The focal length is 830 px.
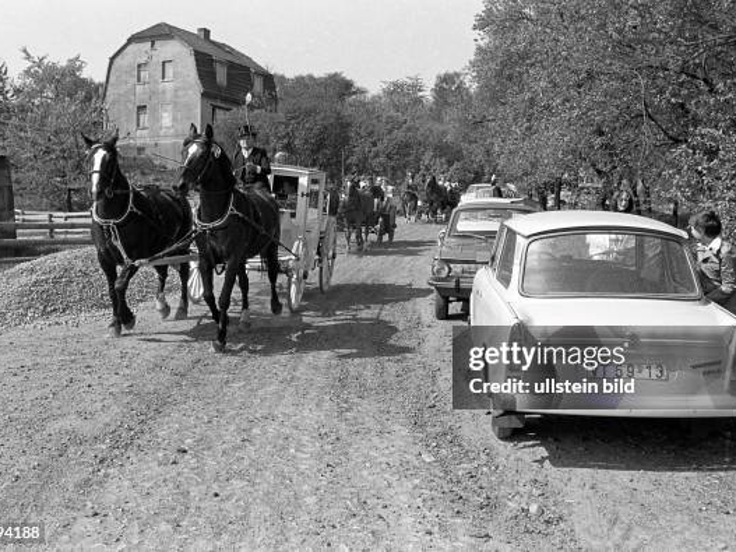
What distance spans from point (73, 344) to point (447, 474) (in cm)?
634

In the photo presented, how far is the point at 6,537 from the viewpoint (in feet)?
15.5

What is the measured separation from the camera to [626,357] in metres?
5.86

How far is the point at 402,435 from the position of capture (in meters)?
6.81

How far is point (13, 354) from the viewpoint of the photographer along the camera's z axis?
999cm

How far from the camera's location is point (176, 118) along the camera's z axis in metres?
56.4

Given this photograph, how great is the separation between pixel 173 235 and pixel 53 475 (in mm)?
6571

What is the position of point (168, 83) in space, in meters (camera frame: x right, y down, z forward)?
(-13.65, -13.18, 56.66)

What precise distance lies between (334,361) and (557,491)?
4550 millimetres

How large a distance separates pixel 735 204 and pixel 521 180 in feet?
66.3

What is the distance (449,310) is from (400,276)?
505 centimetres

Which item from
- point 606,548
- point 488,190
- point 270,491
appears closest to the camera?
point 606,548

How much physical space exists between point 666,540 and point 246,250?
23.5 ft

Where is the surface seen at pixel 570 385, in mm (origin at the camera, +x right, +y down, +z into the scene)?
(1448, 779, 5901)

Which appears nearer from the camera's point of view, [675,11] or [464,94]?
[675,11]

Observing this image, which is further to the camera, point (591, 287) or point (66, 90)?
point (66, 90)

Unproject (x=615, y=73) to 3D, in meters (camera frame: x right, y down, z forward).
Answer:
(4.09, -3.35, 13.63)

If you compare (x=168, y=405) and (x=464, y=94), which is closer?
(x=168, y=405)

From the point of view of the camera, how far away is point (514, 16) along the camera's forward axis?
3184 cm

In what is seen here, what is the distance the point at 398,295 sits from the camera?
15230mm

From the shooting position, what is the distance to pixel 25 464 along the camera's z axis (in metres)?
6.00

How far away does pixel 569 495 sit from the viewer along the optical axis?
214 inches

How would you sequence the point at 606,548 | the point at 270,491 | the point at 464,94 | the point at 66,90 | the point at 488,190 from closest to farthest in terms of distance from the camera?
the point at 606,548, the point at 270,491, the point at 488,190, the point at 66,90, the point at 464,94
